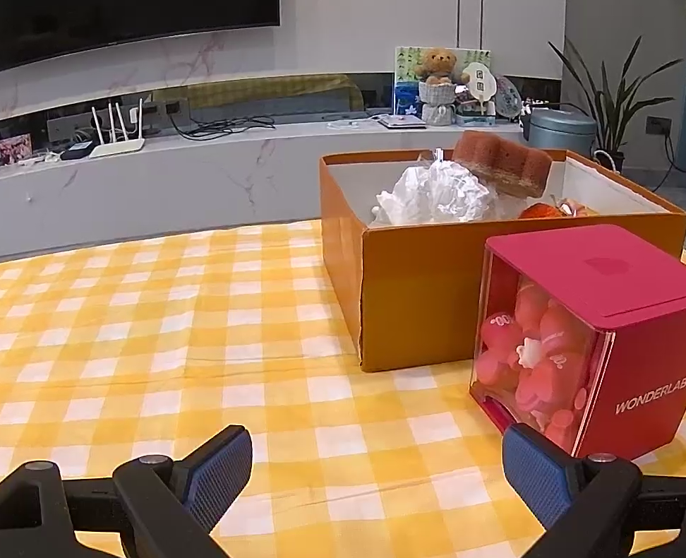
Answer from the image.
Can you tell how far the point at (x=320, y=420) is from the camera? Roughly 34.0 cm
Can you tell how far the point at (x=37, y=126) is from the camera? Roughly 177.0 cm
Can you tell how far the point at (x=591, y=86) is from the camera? Roughly 198.5 cm
